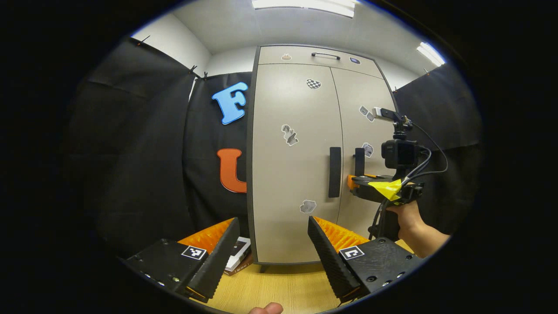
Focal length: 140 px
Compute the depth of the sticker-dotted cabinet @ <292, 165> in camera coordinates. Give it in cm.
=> 36
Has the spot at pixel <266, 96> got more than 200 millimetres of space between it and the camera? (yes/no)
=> yes
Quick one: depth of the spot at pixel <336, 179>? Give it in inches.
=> 13
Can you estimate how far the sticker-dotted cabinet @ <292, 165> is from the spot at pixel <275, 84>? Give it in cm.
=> 28
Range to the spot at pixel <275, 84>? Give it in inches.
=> 14
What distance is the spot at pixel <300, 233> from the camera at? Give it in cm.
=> 36
